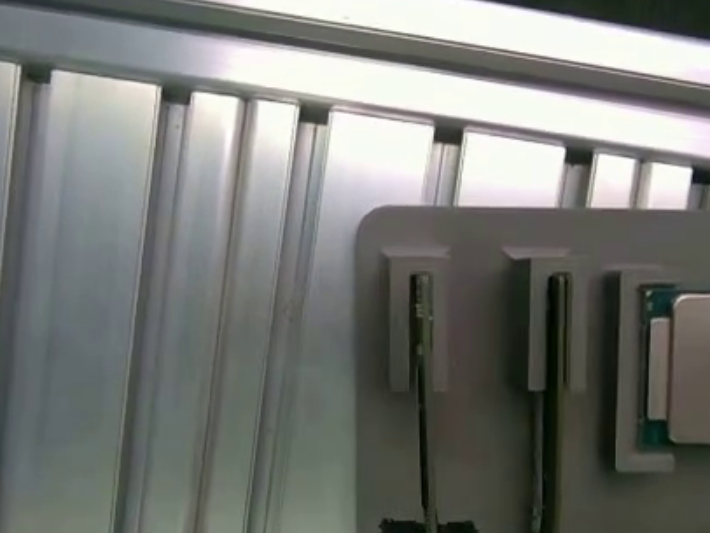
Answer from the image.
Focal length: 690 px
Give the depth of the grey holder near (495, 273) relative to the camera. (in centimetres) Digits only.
19.6
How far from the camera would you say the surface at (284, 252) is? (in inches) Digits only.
8.1
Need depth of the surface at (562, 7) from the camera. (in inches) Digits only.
41.4
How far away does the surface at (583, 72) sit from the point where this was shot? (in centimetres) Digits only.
20.5
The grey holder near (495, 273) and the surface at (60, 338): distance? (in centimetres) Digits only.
12.8
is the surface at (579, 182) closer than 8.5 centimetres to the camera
no
